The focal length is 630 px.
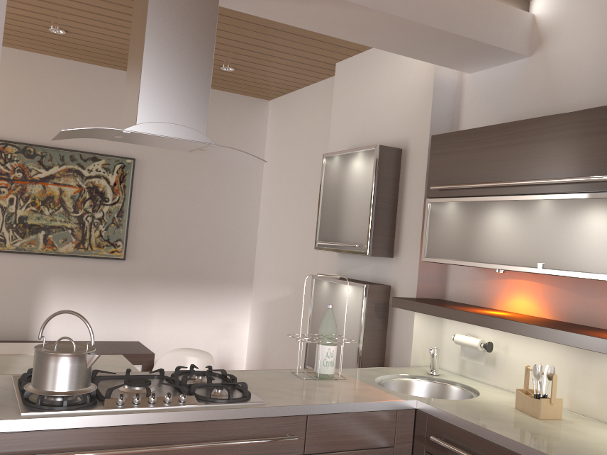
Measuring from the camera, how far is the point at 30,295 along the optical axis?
4624 millimetres

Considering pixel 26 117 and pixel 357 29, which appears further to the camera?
pixel 26 117

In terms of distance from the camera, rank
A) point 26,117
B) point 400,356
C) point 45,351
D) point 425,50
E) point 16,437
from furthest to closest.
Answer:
1. point 26,117
2. point 400,356
3. point 425,50
4. point 45,351
5. point 16,437

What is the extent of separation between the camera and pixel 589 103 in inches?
101

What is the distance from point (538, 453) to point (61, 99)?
4.08 metres

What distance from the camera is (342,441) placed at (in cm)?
235

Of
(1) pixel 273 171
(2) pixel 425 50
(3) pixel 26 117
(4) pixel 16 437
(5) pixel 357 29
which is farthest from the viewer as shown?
(1) pixel 273 171

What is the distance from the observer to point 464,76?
3256mm

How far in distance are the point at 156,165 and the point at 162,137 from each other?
2.95 metres

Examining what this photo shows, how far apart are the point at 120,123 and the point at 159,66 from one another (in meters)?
2.91

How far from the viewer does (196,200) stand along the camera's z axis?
519 cm

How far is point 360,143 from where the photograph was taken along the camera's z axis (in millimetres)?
3817

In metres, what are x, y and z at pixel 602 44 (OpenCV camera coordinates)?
(1.22, -0.75, 2.53)

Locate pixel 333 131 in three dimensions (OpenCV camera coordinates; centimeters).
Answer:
(20, -63, 413)

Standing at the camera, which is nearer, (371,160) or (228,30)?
(371,160)

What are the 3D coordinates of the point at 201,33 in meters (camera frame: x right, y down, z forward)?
(-0.36, -0.69, 2.22)

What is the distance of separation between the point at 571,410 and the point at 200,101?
1884 millimetres

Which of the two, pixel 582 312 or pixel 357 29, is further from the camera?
pixel 357 29

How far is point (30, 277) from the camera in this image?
462cm

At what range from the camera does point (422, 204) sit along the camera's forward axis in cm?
324

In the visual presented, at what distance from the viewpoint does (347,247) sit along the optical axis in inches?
140

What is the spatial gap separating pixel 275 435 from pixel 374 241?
1.40 metres

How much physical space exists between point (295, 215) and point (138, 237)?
4.13 feet
